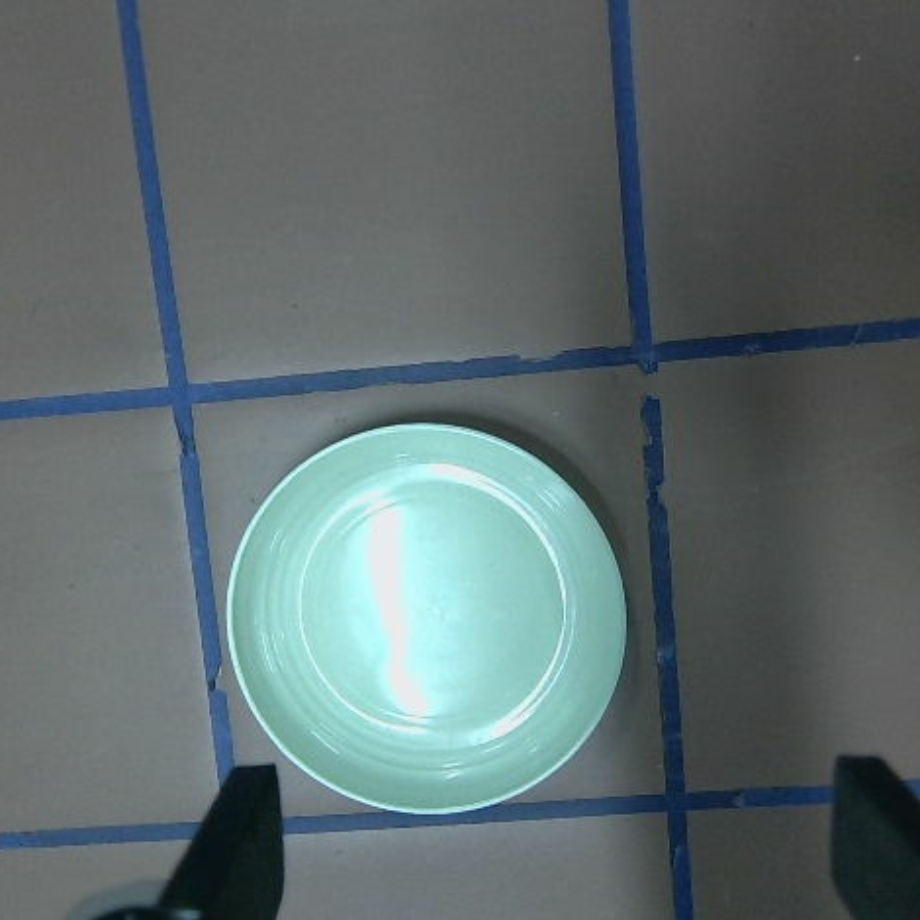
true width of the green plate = 8.2 inches
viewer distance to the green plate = 19.0 inches
